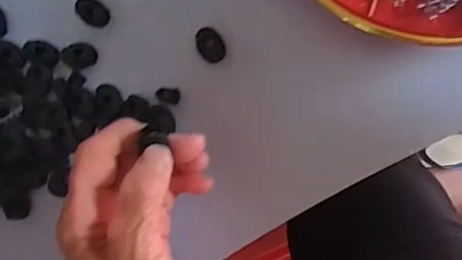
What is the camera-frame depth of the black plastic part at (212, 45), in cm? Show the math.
Edges: (210, 26), (210, 63)
Actual span across the view ≈ 2.4 cm
Span in the image = 63 − 26 = 37 px
Focal length ≈ 470 px
Distance = focal length × actual span / span in the image = 470 × 2.4 / 37 = 30.5 cm
